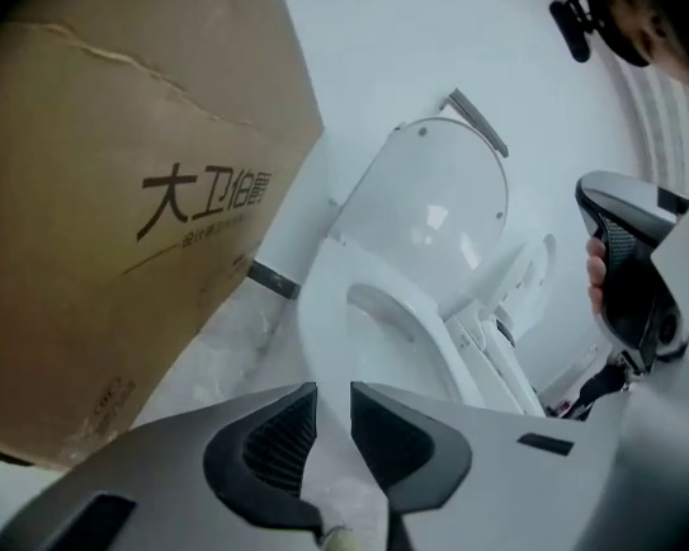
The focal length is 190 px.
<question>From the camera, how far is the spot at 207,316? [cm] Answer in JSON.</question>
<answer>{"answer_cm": 43.5}</answer>
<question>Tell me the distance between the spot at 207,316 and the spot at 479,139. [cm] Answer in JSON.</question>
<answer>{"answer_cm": 77.4}</answer>
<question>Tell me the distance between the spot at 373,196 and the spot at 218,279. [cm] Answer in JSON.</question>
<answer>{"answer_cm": 38.9}</answer>
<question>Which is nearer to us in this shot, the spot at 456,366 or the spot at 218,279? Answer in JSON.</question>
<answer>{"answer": "spot at 456,366"}</answer>
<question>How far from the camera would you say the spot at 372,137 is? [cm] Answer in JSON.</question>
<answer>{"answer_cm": 53.4}</answer>
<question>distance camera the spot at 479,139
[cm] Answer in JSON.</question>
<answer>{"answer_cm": 31.7}</answer>
